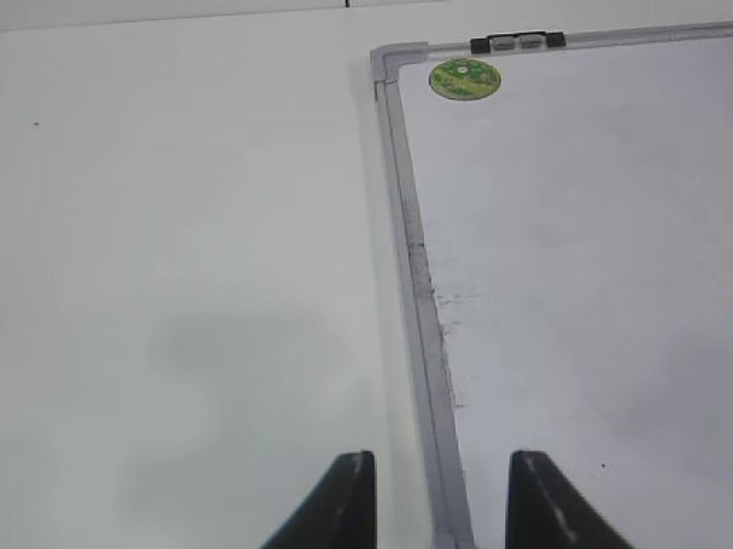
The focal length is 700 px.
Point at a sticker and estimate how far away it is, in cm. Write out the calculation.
Position in the image: (459, 78)
Edge pixels: (430, 79), (501, 79)
Span in the image = 501 − 430 = 71 px
Physical span ≈ 5.4 cm
Distance from the camera = focal length × physical span ÷ span in the image = 700 × 5.4 ÷ 71 = 53.2 cm
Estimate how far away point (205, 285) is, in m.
0.414
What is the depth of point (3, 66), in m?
0.559
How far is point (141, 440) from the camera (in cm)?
35.0
